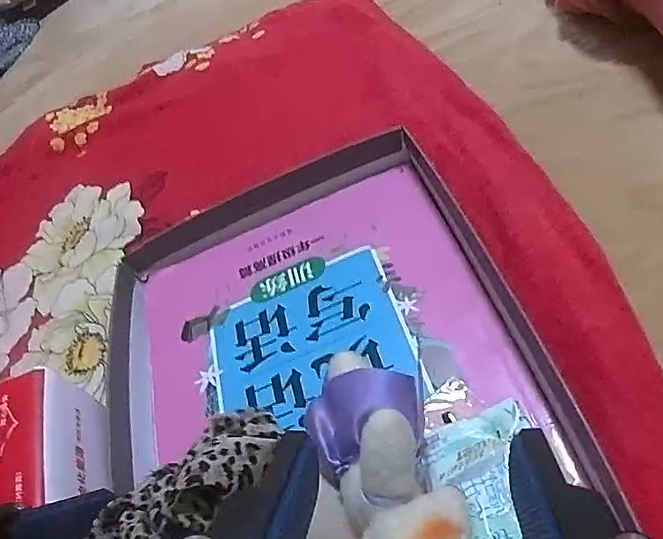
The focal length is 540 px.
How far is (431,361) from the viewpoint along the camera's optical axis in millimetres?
268

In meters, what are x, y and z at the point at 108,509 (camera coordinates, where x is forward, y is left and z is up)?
(0.209, 0.103, -0.103)

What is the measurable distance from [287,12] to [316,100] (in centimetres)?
23.2

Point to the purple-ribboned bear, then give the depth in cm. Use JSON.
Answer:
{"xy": [397, 508], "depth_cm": 15.8}

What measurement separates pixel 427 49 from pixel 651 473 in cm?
43.0

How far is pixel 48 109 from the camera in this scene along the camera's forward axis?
78.8 cm

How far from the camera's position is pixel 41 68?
1018 mm

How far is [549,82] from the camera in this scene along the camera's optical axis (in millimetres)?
408

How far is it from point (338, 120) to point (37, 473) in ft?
1.145

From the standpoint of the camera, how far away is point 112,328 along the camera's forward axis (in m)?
0.332

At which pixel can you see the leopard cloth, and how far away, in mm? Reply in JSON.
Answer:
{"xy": [186, 482], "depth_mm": 204}

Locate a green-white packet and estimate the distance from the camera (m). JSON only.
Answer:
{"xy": [485, 499], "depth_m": 0.173}

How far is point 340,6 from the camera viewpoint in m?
0.586

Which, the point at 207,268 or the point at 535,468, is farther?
the point at 207,268

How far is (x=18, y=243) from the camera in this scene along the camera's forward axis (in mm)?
520

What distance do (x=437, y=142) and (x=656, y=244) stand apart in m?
0.171

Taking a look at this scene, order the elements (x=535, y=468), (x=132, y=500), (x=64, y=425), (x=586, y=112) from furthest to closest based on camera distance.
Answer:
(x=586, y=112), (x=64, y=425), (x=132, y=500), (x=535, y=468)

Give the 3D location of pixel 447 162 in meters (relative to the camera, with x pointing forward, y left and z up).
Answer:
(0.358, -0.078, 0.074)

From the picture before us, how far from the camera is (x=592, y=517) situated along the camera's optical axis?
8.2cm

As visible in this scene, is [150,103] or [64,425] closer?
[64,425]
